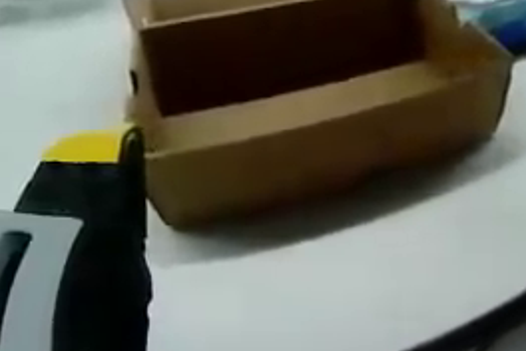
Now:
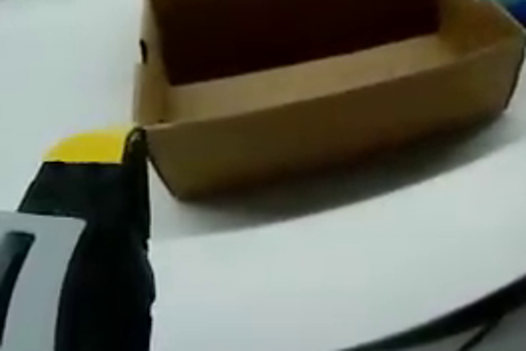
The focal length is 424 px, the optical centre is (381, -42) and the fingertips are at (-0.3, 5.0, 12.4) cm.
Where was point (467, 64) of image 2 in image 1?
[454, 89]
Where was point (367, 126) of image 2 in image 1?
[357, 153]
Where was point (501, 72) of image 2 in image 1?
[488, 96]
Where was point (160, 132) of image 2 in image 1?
[152, 161]
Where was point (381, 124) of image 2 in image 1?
[371, 150]
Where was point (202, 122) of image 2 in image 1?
[193, 151]
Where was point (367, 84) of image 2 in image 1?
[357, 111]
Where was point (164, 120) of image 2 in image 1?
[155, 150]
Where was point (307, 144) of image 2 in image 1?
[298, 171]
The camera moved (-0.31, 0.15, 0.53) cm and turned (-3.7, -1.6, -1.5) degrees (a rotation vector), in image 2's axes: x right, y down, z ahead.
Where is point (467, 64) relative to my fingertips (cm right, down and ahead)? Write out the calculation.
Match in image 1: (454, 89)
Lens distortion: small
Corrected for the turn = (454, 89) rotated by (3.7, 1.6, 1.5) degrees = (462, 62)
Parallax in x = 462 - 467 = -5 px, too small to triangulate
Estimated depth ≈ 29.8 cm
Right of the camera ≈ 6.2 cm
Down from the camera ≈ 7.7 cm
From the fingertips = (right, down, depth) - fingertips = (6.2, 7.7, 29.8) - (-0.3, 5.0, 12.4) = (6.5, 2.7, 17.4) cm
Between the fingers? no
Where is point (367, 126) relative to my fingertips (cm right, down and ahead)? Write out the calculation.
Match in image 1: (357, 153)
Lens distortion: too large to triangulate
Estimated depth ≈ 28.7 cm
Right of the camera ≈ -1.0 cm
Down from the camera ≈ 12.0 cm
From the fingertips = (right, down, depth) - fingertips = (-1.0, 12.0, 28.7) - (-0.3, 5.0, 12.4) = (-0.7, 7.0, 16.3) cm
Between the fingers? no
